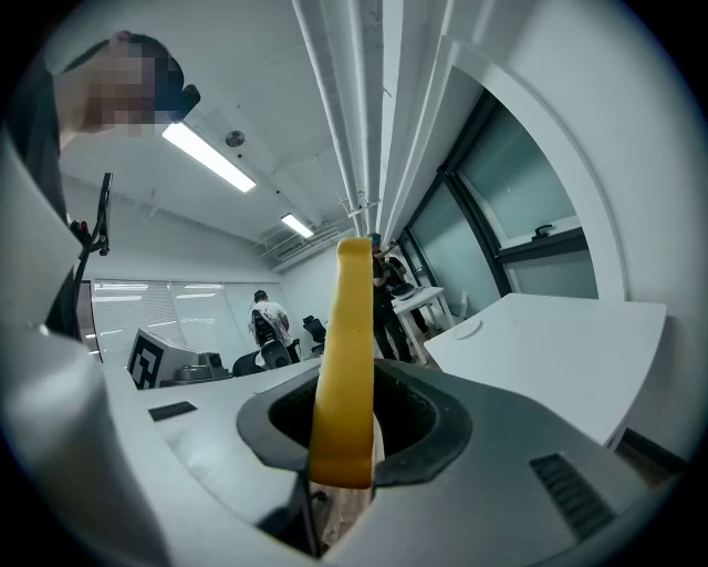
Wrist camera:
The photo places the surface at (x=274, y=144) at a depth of 1.69m.
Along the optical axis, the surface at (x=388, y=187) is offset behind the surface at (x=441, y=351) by 1.02m.
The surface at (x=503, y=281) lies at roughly 1.10m from the camera.
